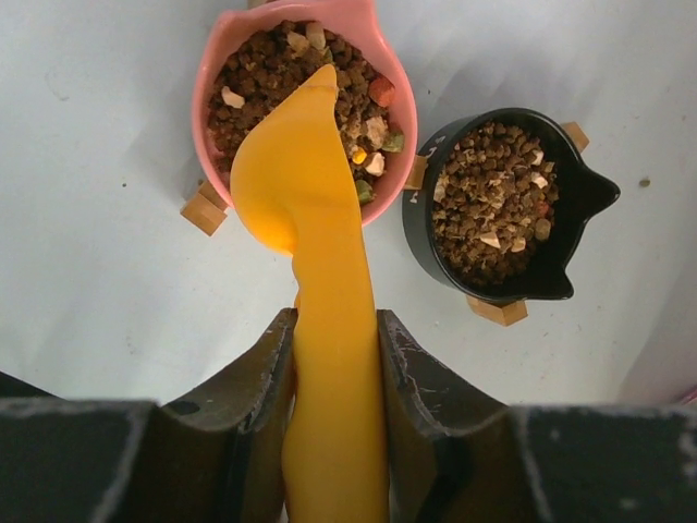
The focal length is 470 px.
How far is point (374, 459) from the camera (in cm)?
10.7
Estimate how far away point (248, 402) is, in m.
0.08
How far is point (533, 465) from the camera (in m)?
0.03
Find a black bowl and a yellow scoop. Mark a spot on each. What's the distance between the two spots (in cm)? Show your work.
Black bowl: pixel (589, 193), depth ≈ 31.8 cm
Yellow scoop: pixel (294, 193), depth ≈ 15.1 cm
Offset across the image ≈ 18.4 cm
Depth offset = 31.8 - 15.1 = 16.7 cm
Distance = √(offset across the image² + depth offset²) = √(18.4² + 16.7²) = 24.8 cm
